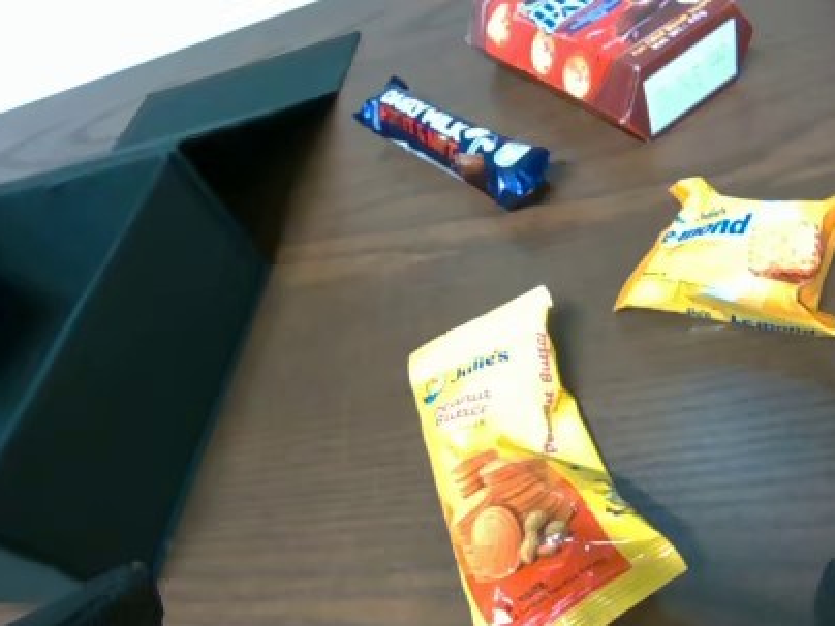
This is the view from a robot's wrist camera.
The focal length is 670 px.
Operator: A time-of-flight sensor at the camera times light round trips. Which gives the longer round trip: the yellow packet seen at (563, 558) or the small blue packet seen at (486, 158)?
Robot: the small blue packet
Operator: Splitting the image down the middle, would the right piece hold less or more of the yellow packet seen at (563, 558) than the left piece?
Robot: more
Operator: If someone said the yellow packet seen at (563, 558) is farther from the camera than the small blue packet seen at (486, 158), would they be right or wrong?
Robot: wrong
